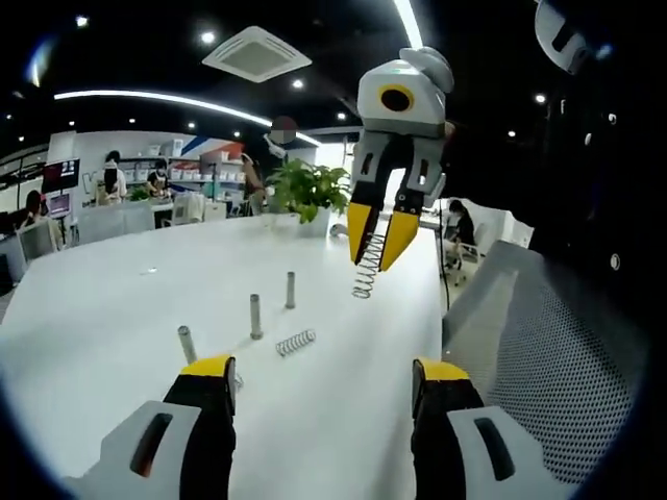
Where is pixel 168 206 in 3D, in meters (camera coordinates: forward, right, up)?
(2.345, -2.195, 0.708)

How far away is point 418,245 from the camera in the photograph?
3.263ft

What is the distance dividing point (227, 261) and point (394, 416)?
0.498 metres

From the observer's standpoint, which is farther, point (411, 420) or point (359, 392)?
point (359, 392)

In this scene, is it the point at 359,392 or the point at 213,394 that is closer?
the point at 213,394

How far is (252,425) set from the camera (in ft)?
0.443

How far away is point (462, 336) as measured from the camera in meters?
0.261

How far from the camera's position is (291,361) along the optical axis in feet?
0.732

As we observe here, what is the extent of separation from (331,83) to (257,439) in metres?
4.027

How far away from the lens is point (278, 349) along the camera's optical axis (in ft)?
0.769

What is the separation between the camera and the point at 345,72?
8.129ft

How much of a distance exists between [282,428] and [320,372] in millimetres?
82

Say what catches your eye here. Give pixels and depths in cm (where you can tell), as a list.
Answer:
- pins (254,315): 24.1 cm
- spring (366,273)

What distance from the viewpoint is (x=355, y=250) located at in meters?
0.167

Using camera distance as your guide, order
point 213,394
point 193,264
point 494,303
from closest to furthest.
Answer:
1. point 213,394
2. point 494,303
3. point 193,264

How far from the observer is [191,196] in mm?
2487

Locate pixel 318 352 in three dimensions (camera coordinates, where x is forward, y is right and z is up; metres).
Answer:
(0.244, -0.014, -0.110)

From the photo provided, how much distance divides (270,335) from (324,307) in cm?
11.4
